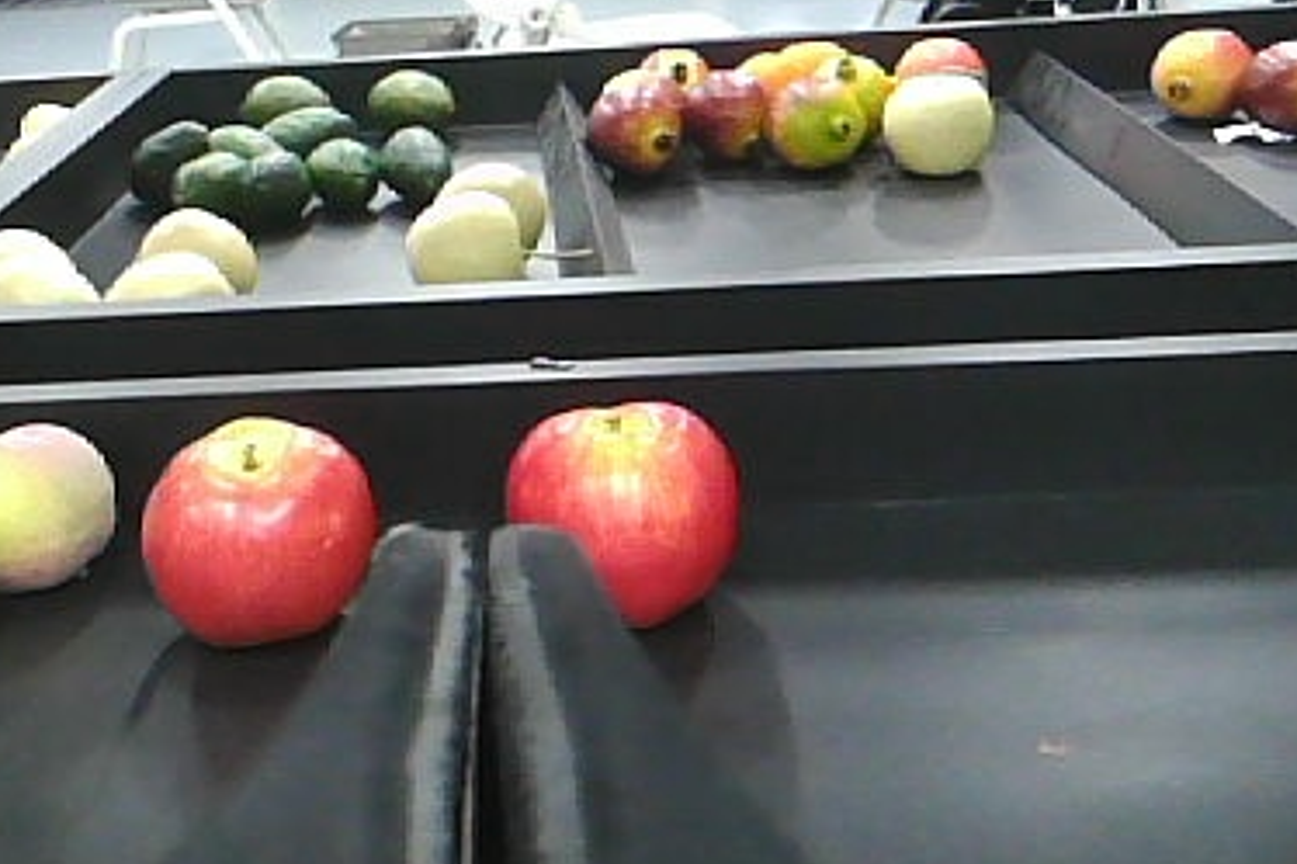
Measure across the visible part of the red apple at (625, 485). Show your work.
True size ~ 9.7 cm
Edges: (548, 417), (722, 571)
Size in the image = sqrt((722 - 548)**2 + (571 - 417)**2) = 232 px
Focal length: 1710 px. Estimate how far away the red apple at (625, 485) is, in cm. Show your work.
Depth = focal length * true size / size in the image = 1710 * 9.7 / 232 = 71.5 cm
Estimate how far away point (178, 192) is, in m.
1.321
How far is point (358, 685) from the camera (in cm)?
9.2
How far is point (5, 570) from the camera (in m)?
0.772
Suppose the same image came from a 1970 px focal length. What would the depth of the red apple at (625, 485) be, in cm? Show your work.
Depth = focal length * true size / size in the image = 1970 * 9.7 / 232 = 82.4 cm
